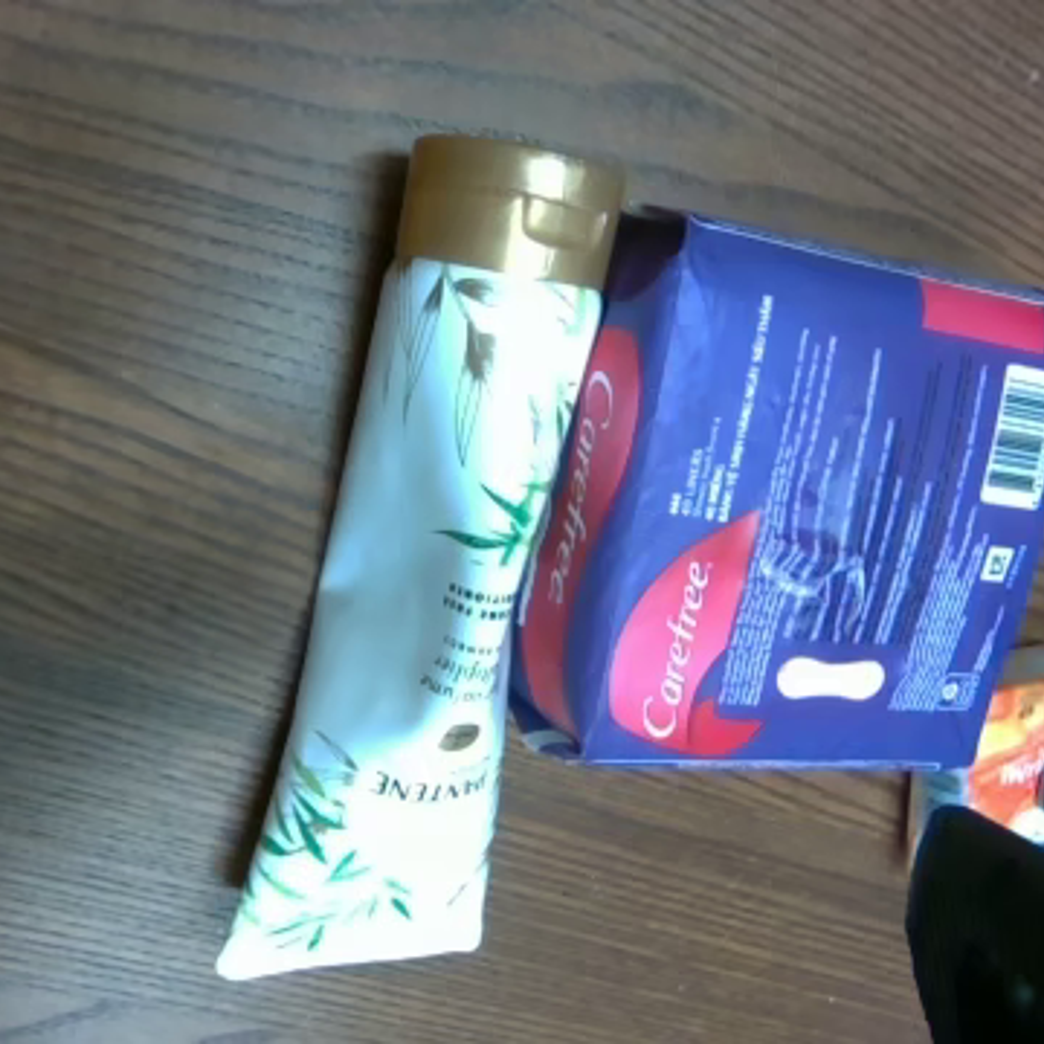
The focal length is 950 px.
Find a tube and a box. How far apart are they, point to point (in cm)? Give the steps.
Tube: at (372, 859), depth ≈ 22.8 cm
Box: at (769, 607), depth ≈ 21.0 cm
Difference across the image ≈ 10.9 cm
Depth difference = 22.8 − 21.0 = 1.8 cm
Straight-line distance = √(difference across the image² + depth difference²) = √(10.9² + 1.8²) = 11.0 cm
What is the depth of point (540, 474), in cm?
20.1
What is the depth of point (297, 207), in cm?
22.4
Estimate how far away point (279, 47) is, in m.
0.216
